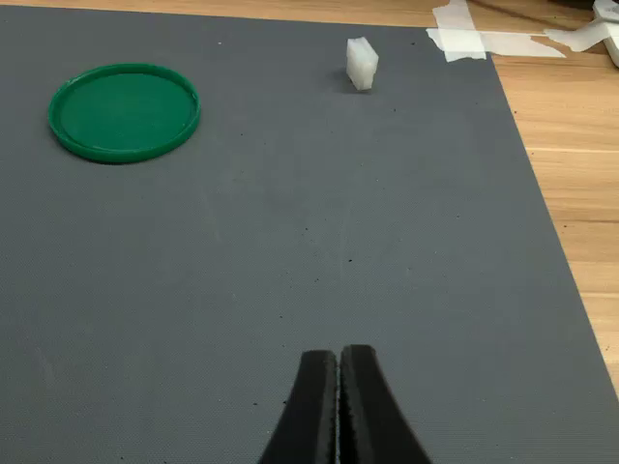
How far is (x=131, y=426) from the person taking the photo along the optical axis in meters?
0.235

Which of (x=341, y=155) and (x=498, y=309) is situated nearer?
(x=498, y=309)

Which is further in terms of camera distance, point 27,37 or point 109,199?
point 27,37

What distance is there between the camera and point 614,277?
0.298 m

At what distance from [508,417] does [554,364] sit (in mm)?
36

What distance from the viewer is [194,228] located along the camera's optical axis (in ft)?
0.995

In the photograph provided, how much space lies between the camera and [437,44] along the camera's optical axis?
43.1 centimetres

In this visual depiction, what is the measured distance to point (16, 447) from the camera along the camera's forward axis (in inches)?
8.93

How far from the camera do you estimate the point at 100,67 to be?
37.2 cm

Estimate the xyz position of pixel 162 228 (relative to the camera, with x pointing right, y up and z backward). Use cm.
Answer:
(-7.5, 0.2, -30.2)

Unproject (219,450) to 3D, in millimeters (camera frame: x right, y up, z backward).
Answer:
(-35, -85, -230)

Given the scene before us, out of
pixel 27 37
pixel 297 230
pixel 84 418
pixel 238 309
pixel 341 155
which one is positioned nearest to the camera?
pixel 84 418

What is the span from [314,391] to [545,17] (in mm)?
431

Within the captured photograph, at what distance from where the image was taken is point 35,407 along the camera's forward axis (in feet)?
0.779

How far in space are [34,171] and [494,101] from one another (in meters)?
0.284

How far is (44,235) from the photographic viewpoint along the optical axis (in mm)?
295

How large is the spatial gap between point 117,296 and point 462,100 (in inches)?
9.84

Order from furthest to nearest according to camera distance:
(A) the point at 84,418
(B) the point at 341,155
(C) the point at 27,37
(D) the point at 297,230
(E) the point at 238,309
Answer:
(C) the point at 27,37 → (B) the point at 341,155 → (D) the point at 297,230 → (E) the point at 238,309 → (A) the point at 84,418

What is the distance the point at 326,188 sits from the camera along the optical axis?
0.328m

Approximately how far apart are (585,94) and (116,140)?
30.8cm

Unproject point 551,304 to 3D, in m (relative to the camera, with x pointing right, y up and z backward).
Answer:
(0.116, -0.035, -0.284)

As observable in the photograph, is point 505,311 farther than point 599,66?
No

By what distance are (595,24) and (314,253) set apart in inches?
12.34
